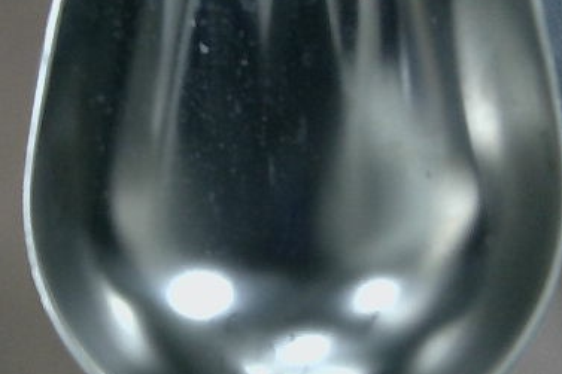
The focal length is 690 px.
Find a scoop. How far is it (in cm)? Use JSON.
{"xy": [297, 175], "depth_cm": 17.6}
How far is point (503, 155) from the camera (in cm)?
16.0
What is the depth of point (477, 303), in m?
0.152
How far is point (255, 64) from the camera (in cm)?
17.9
